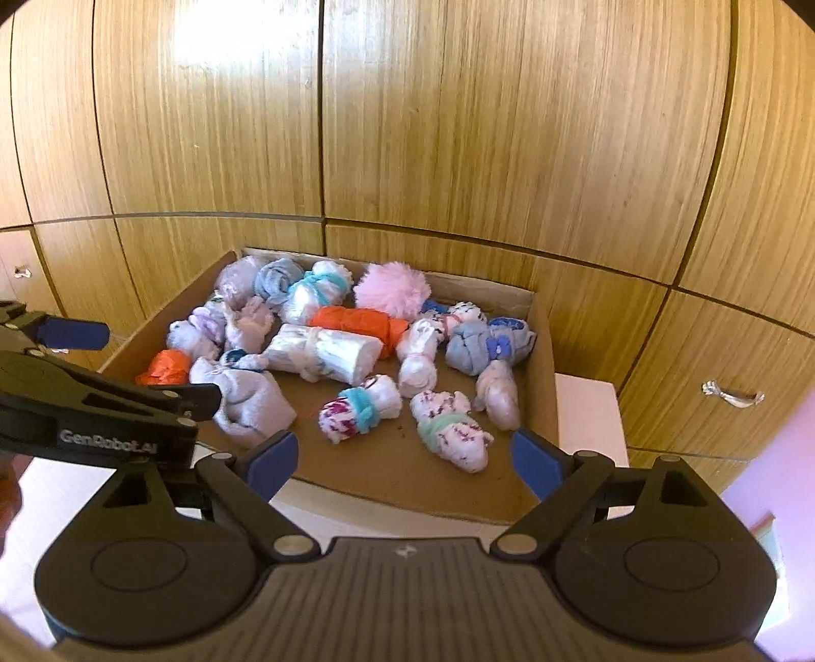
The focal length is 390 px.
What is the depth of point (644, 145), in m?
0.202
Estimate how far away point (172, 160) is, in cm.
29.1
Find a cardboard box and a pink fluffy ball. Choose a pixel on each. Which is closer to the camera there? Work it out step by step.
Cardboard box: at (386, 465), depth ≈ 20.7 cm
Pink fluffy ball: at (391, 288), depth ≈ 27.6 cm
Comparison: 20.7 < 27.6
Answer: cardboard box
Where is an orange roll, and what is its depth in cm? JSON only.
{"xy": [355, 320], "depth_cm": 26.5}
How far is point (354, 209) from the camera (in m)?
0.291
